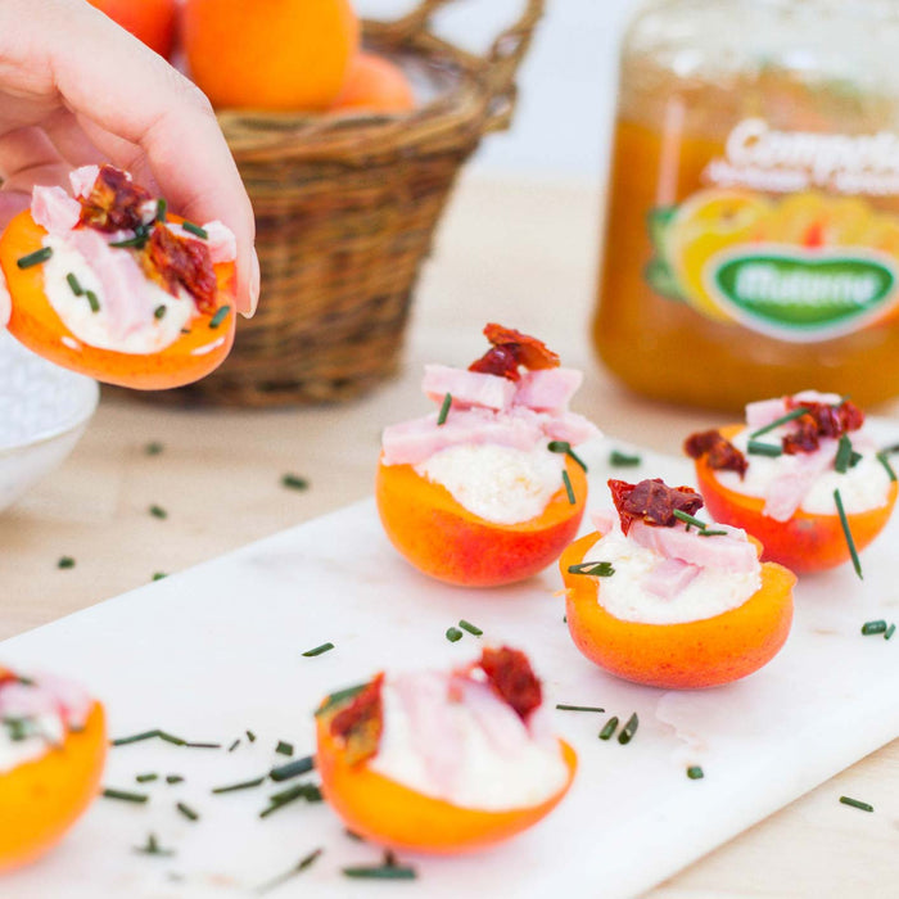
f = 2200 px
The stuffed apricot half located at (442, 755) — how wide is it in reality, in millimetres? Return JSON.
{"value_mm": 47}
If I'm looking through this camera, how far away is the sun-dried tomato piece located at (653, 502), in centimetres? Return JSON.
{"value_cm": 47.6}
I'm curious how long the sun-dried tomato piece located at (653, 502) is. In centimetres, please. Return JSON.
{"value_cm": 2.0}
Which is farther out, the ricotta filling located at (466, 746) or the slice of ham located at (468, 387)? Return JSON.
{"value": "slice of ham"}
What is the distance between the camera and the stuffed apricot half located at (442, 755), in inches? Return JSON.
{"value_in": 15.9}
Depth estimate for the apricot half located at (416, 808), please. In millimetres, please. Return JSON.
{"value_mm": 403}
